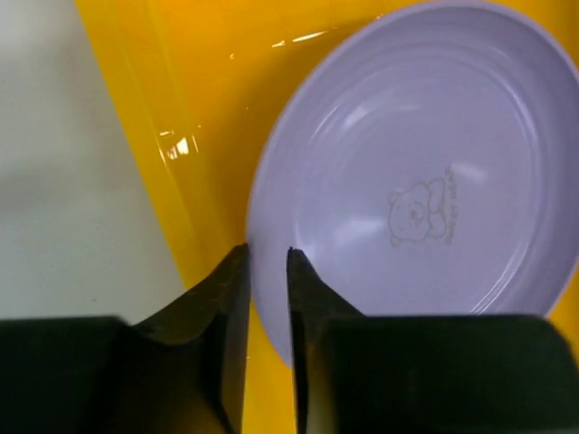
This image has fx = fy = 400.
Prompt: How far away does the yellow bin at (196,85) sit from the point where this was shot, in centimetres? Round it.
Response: That's 19 cm.

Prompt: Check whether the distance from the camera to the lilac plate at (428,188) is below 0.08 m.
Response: No

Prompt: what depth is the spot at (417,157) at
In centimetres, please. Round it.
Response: 19 cm or so.

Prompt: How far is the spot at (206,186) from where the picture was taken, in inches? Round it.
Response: I'd estimate 8 in.

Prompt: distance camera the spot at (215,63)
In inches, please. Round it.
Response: That's 8 in.

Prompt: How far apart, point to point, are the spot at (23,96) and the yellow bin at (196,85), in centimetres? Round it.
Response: Close to 8 cm.

